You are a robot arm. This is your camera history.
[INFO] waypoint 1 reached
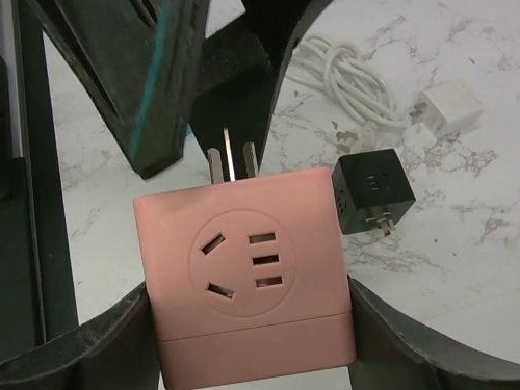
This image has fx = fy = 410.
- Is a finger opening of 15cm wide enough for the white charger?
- Yes
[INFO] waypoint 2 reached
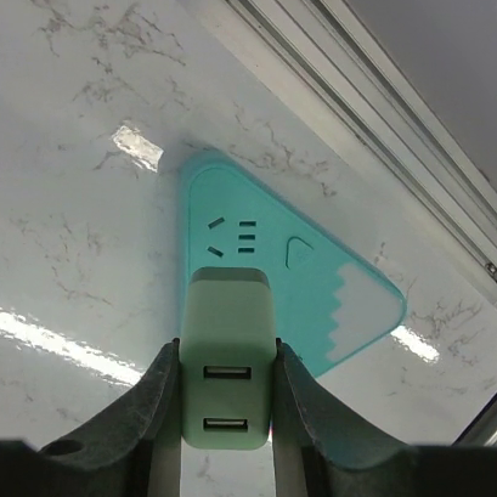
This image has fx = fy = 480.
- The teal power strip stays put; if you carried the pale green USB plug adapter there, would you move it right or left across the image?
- Right
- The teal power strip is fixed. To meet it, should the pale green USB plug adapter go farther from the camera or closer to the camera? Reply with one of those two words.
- Farther
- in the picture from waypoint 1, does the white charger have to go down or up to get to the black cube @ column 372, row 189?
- Down
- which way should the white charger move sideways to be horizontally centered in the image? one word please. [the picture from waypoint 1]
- Left
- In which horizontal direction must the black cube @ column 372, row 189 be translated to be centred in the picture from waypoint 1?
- Left
